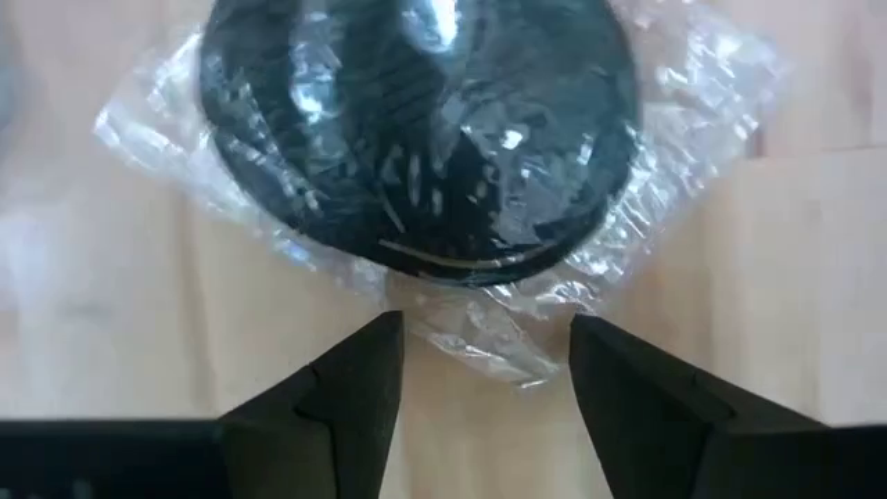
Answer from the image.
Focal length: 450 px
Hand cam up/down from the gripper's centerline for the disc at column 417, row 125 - up
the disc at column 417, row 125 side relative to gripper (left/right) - left
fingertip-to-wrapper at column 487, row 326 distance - 0.006 metres
